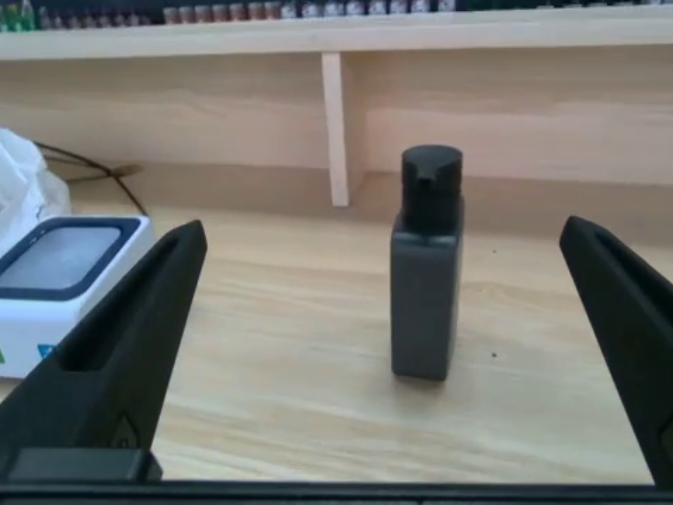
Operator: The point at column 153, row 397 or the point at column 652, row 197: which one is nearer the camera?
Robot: The point at column 153, row 397 is nearer the lens.
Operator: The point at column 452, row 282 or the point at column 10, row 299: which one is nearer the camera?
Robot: The point at column 452, row 282 is nearer the lens.
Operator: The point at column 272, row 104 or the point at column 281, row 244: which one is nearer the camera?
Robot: The point at column 281, row 244 is nearer the lens.
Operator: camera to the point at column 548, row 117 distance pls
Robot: Maybe 47.5 centimetres.
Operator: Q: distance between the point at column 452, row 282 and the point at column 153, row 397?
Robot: Around 17.1 centimetres, point to point.
